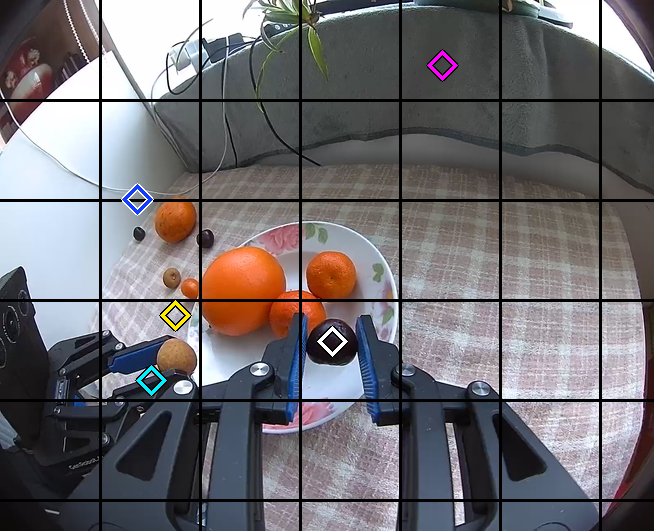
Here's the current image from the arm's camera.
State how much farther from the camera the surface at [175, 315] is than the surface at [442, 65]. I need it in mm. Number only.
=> 84
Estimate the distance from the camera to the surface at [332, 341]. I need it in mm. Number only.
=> 107
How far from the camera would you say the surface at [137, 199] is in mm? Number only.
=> 426
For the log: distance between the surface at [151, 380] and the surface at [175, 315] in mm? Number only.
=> 169
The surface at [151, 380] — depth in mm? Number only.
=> 106
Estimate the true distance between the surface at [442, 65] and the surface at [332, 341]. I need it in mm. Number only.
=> 257
